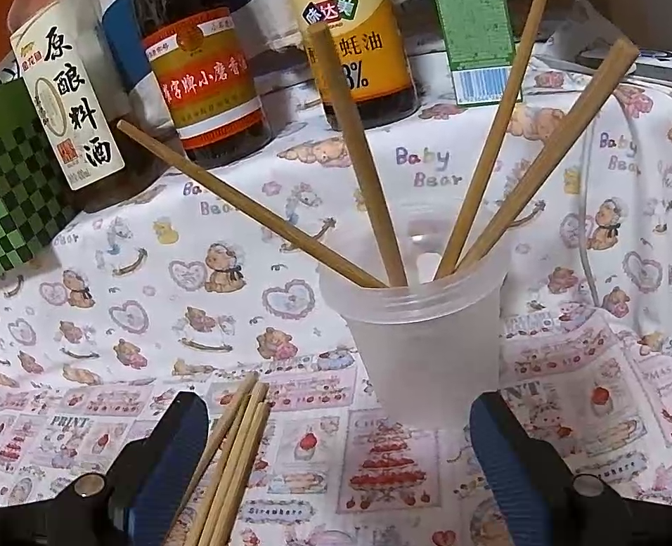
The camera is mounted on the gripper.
* **the translucent plastic cup seen at (425, 358) camera range:** 19.7 centimetres
* **the loose chopsticks seen at (221, 498) range from camera:** 22.2 centimetres
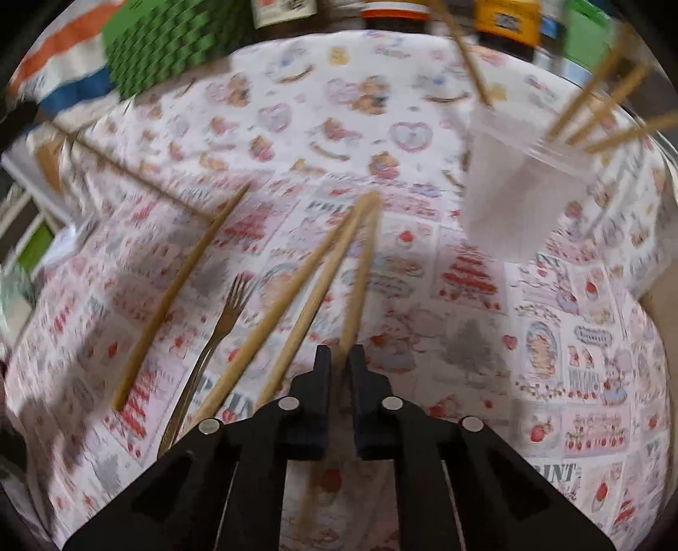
* **point (133, 198) camera range:** 28.1 centimetres
* **point (343, 314) range from camera:** 15.0 centimetres
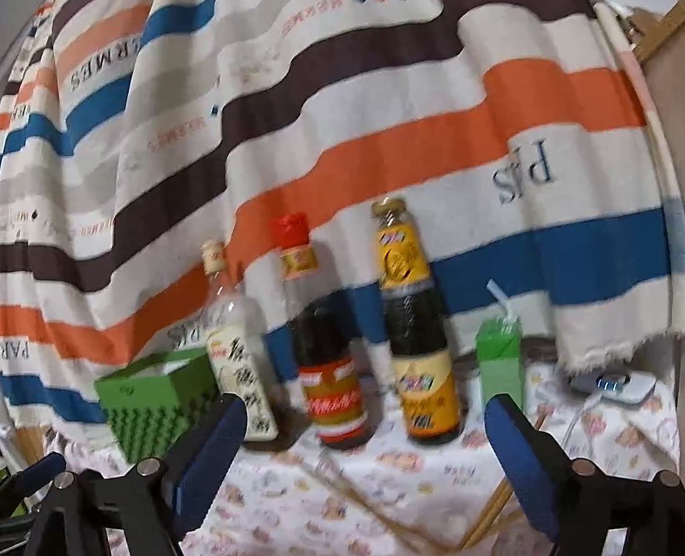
* **the green drink carton seen at (501, 364) camera range:** 27.2 centimetres
* **point (461, 199) range from camera:** 31.8 centimetres
